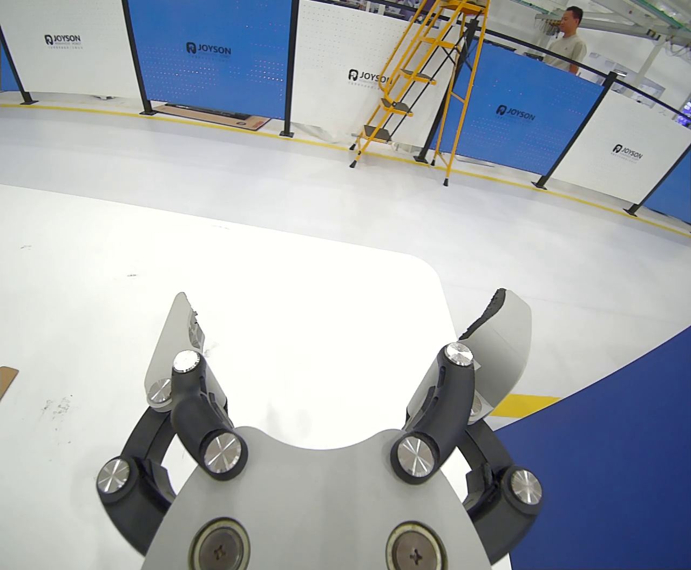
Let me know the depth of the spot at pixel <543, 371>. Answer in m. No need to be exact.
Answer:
about 1.11 metres
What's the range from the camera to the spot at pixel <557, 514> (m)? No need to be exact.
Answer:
about 0.48 metres
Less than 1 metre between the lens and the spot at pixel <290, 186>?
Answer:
nope
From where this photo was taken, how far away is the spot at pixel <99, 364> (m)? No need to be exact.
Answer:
about 0.25 metres
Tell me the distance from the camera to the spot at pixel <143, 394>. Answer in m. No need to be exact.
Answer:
about 0.24 metres
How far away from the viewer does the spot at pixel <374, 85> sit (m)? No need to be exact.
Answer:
about 2.19 metres
